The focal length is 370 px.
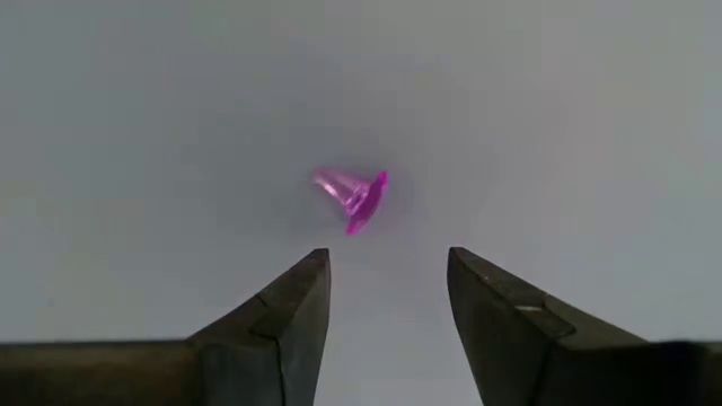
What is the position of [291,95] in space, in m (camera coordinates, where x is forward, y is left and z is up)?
(0.110, 0.020, 0.033)

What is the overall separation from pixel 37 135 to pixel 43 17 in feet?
0.10

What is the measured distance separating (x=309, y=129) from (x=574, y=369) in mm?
91

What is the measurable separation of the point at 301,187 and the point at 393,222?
35mm

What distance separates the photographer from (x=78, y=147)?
0.341 ft

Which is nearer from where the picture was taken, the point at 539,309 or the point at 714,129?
the point at 539,309

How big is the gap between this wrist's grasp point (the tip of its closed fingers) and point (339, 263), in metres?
0.03

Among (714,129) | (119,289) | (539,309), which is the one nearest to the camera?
(539,309)

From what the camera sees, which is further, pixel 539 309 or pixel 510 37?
pixel 510 37

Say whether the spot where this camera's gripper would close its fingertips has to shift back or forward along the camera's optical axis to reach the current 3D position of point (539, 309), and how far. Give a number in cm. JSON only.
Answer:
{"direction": "back", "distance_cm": 4.3}

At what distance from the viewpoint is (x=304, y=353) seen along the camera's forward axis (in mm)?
72

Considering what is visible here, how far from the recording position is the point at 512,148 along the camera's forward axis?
13.0 centimetres

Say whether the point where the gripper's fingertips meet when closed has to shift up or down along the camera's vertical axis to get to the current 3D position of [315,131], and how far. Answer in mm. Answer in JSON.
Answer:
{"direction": "up", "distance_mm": 41}

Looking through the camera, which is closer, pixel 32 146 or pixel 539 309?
pixel 539 309

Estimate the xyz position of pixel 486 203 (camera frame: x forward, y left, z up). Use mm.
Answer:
(136, -48, 0)

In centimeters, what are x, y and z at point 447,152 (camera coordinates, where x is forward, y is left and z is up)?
(12.6, -3.0, 1.8)

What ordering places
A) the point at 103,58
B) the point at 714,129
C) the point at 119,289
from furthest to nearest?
the point at 714,129 → the point at 119,289 → the point at 103,58

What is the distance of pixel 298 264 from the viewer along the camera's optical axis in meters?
0.09

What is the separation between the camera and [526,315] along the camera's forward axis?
0.07m

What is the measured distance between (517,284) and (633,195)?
0.11 m

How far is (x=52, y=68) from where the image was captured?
0.316 feet

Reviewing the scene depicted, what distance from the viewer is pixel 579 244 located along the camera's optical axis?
151 mm

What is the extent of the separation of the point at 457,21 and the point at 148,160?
103 mm

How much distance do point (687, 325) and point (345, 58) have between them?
0.21 metres

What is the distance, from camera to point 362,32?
0.11 metres

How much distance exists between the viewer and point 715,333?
0.19 meters

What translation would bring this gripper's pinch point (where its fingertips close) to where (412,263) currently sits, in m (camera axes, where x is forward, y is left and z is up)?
(0.030, -0.010, -0.004)
